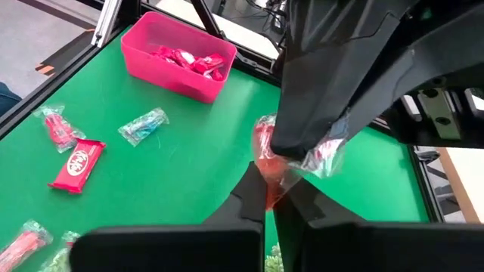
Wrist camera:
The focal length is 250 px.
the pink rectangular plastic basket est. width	195 millimetres
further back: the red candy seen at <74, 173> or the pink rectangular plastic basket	the pink rectangular plastic basket
